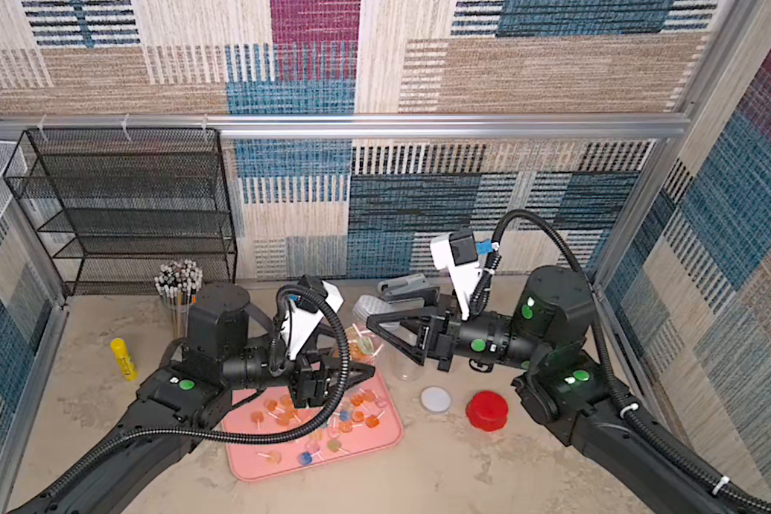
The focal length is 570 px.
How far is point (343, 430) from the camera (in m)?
0.995
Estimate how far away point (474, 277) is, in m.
0.616
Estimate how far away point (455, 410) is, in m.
1.028
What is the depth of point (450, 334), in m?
0.604
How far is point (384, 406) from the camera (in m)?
1.038
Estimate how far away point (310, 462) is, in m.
0.964
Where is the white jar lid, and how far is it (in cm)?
(436, 398), 103.7 cm
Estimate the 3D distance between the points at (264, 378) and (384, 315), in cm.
15.4
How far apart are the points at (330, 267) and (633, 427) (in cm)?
81.0
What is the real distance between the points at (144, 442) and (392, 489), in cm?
52.5
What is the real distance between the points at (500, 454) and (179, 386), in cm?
62.3
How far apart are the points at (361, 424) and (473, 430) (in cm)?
19.9
